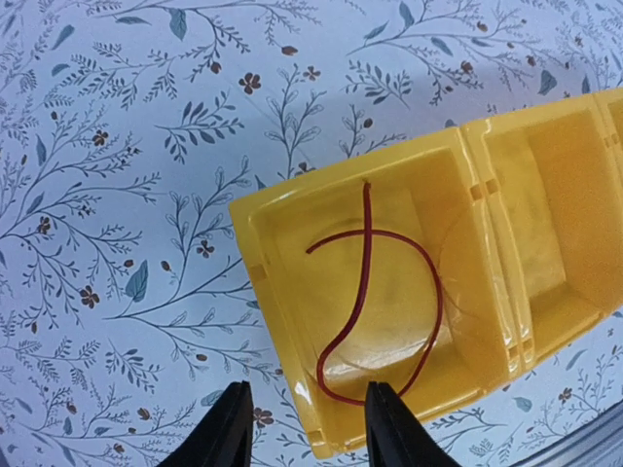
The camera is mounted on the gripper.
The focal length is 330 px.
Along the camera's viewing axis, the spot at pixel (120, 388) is 0.220 meters out.
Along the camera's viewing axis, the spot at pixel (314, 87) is 0.226 meters out.
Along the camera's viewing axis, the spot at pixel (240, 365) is 0.222 meters out.
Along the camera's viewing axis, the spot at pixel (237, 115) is 0.225 meters out.
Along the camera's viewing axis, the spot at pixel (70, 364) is 0.219 meters out.
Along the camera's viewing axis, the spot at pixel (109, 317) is 0.221 meters out.
